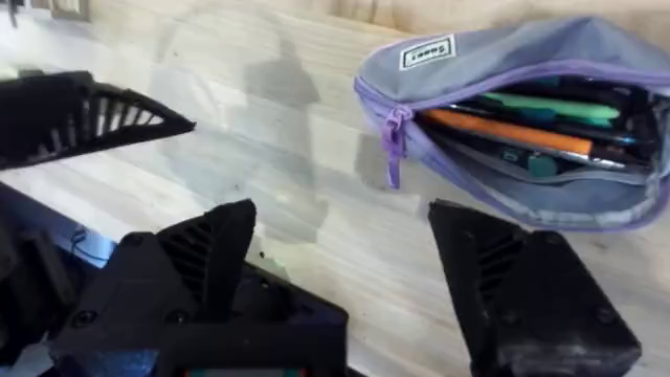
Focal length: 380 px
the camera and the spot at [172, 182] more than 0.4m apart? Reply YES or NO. YES
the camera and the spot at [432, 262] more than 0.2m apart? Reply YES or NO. YES
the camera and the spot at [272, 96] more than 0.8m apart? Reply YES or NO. NO
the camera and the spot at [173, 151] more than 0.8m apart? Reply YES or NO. NO
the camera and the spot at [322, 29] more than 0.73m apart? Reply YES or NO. NO
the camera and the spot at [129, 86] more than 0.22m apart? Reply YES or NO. YES
